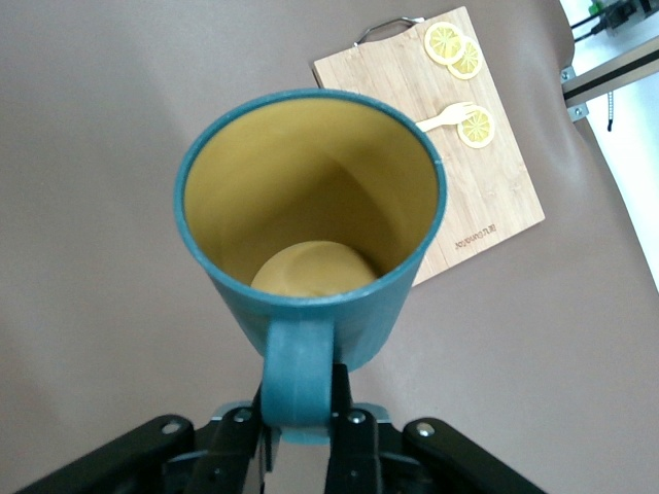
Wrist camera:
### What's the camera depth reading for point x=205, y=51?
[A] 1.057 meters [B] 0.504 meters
B

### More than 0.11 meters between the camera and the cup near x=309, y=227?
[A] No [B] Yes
B

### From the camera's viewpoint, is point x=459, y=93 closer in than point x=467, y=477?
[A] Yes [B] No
B

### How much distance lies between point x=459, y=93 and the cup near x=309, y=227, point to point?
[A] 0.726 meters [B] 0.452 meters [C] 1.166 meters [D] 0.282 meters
B

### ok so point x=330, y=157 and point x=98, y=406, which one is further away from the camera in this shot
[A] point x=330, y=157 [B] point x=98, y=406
B

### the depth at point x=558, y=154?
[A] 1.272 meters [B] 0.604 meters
B

